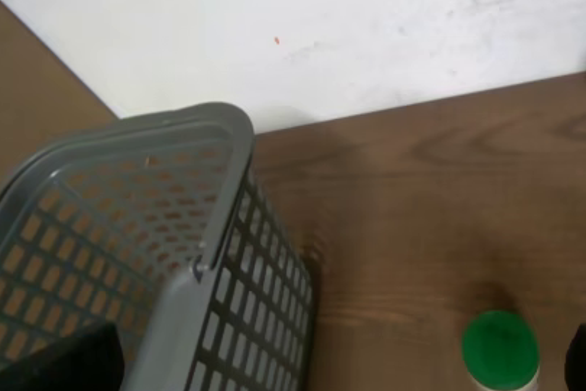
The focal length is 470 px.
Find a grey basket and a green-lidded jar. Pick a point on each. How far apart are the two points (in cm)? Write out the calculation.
Grey basket: at (126, 236), depth ~ 57.9 cm
Green-lidded jar: at (499, 341), depth ~ 41.6 cm
Gap in the image plane ~ 41.3 cm
Depth gap = 57.9 - 41.6 = 16.3 cm
Distance = sqrt(gap in the image plane**2 + depth gap**2) = sqrt(41.3**2 + 16.3**2) = 44.4 cm
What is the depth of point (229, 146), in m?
0.427
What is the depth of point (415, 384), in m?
0.494
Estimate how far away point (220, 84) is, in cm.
74.9
